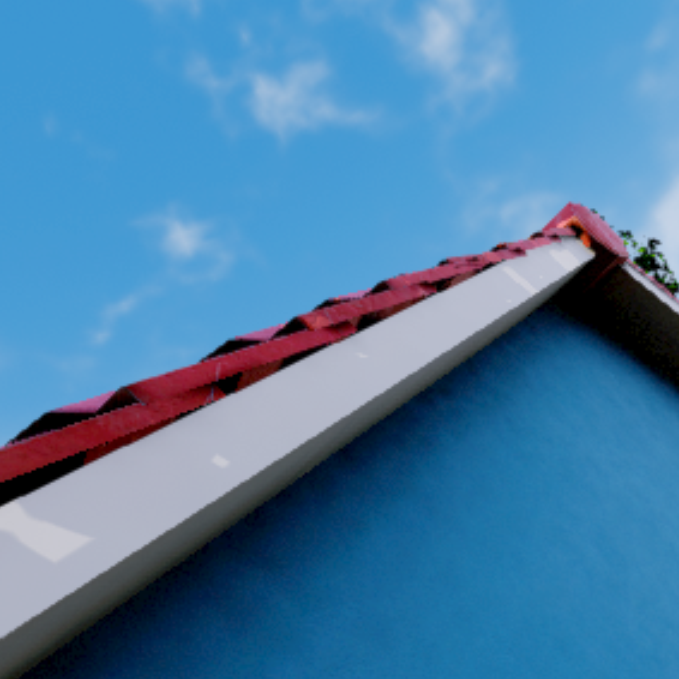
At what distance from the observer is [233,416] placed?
1328 millimetres

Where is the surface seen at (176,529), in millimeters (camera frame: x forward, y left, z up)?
(1127, 228, -277)

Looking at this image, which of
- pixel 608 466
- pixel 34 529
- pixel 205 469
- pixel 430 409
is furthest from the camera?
pixel 608 466

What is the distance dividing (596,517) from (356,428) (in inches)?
43.5

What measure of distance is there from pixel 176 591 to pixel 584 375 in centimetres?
233

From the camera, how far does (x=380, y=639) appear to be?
5.10 feet

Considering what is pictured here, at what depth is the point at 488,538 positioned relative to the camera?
6.62 ft

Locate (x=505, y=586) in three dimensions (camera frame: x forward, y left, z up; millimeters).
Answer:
(1911, -434, -650)

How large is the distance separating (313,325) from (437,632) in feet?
2.42

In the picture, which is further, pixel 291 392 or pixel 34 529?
pixel 291 392

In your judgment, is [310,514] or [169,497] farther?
[310,514]

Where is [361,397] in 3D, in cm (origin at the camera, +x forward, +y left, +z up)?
(159, -5, -12)

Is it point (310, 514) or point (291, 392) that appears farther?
point (310, 514)

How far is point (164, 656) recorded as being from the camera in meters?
1.28

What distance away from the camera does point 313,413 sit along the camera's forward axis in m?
1.46

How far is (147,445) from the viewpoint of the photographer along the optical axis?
118cm

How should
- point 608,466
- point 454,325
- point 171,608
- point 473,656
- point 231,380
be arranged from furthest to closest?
point 608,466 → point 454,325 → point 231,380 → point 473,656 → point 171,608

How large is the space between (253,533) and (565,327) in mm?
2346

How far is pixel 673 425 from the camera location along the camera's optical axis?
3.52 meters

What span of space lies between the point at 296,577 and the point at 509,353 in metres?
1.63

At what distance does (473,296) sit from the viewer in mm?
2305

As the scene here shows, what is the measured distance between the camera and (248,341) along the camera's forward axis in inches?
67.2

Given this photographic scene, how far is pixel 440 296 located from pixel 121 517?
1287 millimetres
